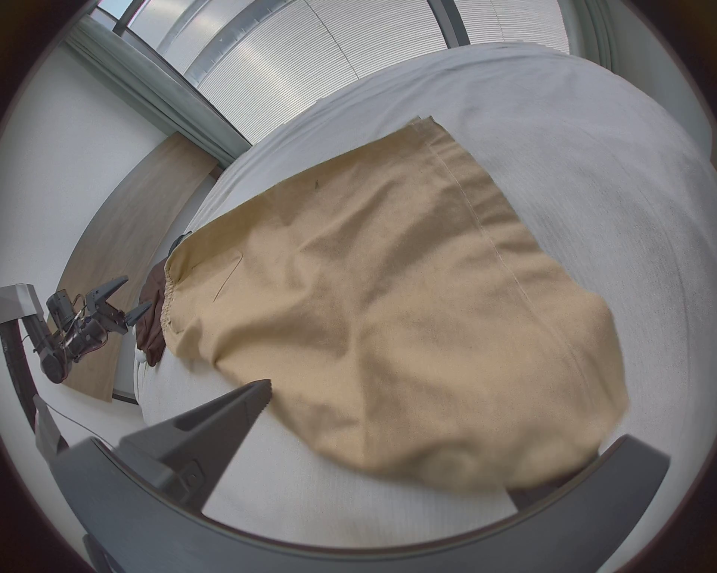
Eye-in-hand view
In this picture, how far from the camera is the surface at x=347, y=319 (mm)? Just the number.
120

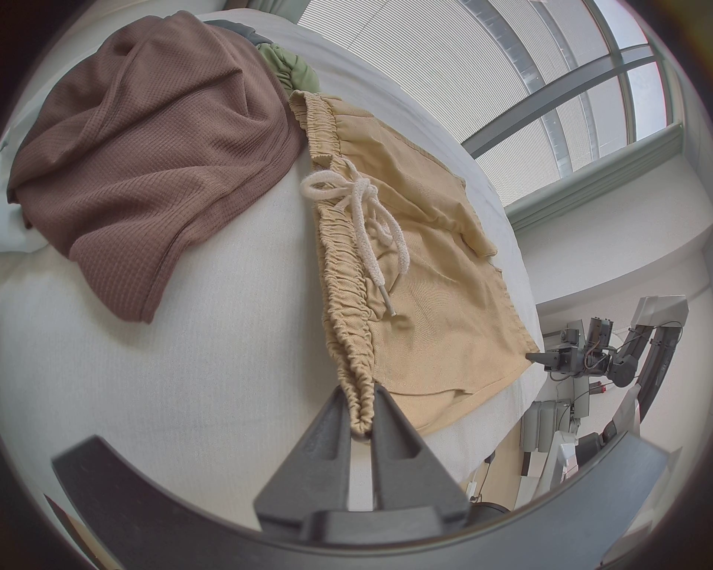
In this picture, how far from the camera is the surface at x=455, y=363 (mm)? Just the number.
196

